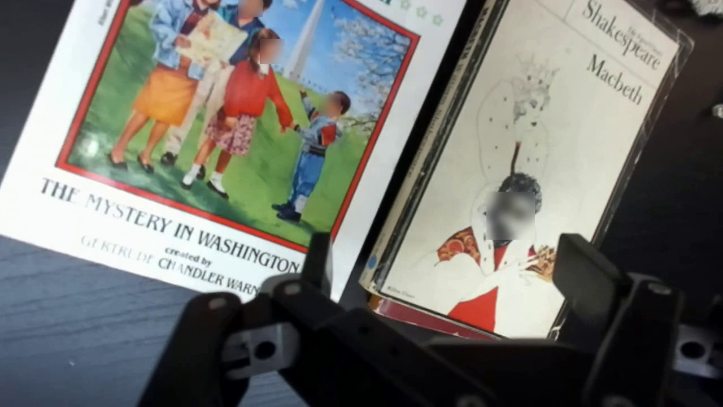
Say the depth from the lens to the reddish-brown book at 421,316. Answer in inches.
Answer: Approximately 7.5 inches.
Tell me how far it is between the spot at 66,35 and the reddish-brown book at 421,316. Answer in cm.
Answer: Looks like 17.9 centimetres.
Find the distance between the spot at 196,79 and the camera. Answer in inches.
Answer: 6.3 inches.
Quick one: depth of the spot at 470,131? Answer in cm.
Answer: Looks like 18.4 centimetres.
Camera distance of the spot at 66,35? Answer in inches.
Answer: Looks like 5.9 inches.
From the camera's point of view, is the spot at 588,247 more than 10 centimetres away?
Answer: yes
